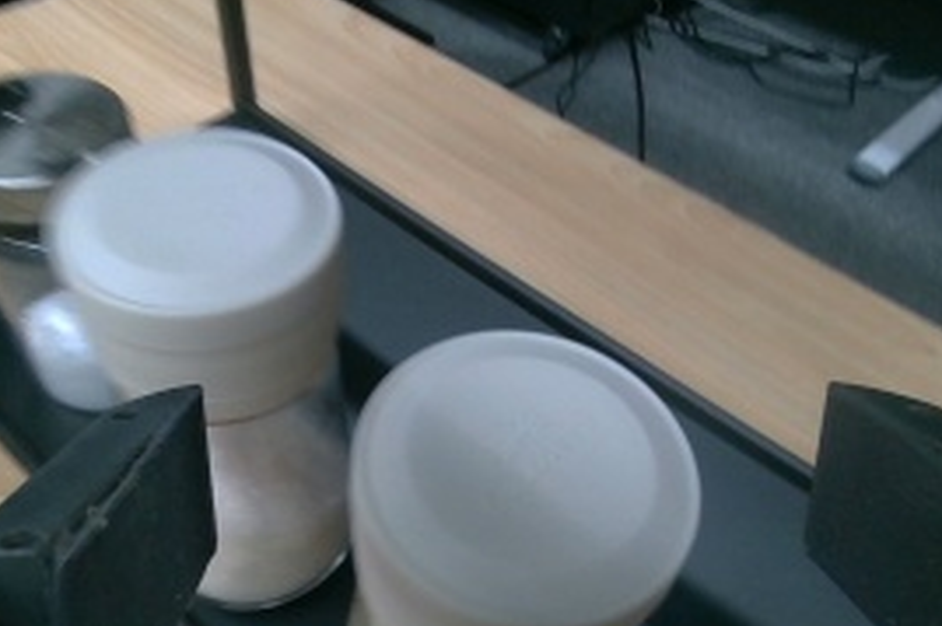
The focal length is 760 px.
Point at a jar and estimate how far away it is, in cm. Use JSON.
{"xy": [523, 459], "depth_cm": 11.3}
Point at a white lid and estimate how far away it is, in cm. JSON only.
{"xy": [194, 222], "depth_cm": 13.9}
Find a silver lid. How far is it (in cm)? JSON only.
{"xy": [33, 120], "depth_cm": 20.1}
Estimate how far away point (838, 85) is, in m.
1.979
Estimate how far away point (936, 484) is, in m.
0.075
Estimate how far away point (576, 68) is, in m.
1.909
